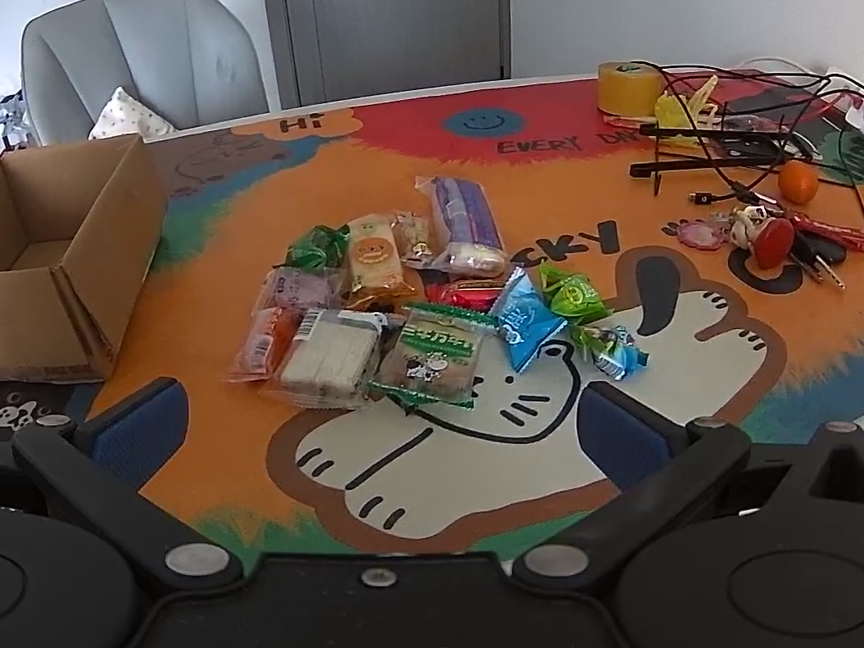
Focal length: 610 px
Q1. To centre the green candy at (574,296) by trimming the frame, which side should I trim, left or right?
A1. Left

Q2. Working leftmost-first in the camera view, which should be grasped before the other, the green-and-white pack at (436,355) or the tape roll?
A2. The green-and-white pack

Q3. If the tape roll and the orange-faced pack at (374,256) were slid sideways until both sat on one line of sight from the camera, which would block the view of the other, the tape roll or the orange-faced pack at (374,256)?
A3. The orange-faced pack

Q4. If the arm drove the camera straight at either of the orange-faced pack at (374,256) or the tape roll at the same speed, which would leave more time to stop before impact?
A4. The tape roll

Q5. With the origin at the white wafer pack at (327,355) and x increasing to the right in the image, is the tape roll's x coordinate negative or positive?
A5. Positive

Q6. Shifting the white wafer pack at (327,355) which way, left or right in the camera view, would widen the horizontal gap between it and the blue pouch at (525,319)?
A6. Left

